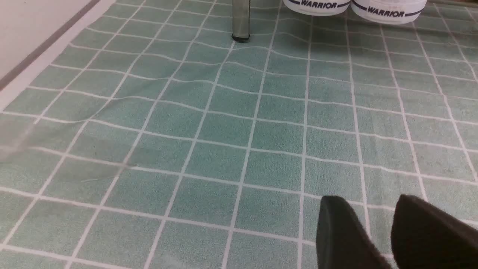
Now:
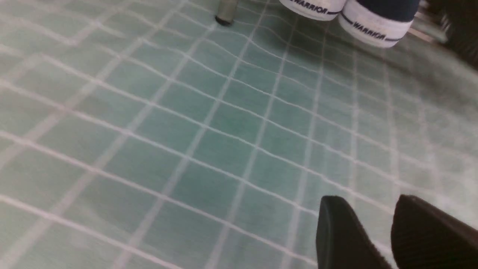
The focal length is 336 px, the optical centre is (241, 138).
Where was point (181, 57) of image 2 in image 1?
[210, 86]
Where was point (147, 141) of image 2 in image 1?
[201, 178]
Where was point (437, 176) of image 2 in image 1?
out of view
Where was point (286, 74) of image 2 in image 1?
[315, 74]
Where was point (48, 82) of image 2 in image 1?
[101, 146]
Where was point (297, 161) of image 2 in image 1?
[351, 159]
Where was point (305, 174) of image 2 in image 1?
[362, 170]
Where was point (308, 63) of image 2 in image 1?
[334, 55]
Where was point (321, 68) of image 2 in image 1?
[349, 57]
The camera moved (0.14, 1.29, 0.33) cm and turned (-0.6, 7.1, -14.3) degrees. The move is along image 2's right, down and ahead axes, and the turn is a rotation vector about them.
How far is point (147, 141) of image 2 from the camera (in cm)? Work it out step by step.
In image 1: (201, 178)
Lens distortion: small
With the camera's turn undone = (201, 178) rotated by (0.6, -7.1, 14.3) degrees = (150, 159)
Disparity in y = 159 - 141 = 18 px
Pixels from centre = 159 - 138 = 21 px
Depth = (focal length * move down - pixels from centre * move ahead) / disparity = (336 * 1.29 - 21 * 0.33) / 18 = (433.44 - 6.93) / 18 = 426.51 / 18 = 23.7 cm
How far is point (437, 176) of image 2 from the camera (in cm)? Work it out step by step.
In image 1: out of view, so can't triangulate
Depth ≈ 35.5 cm
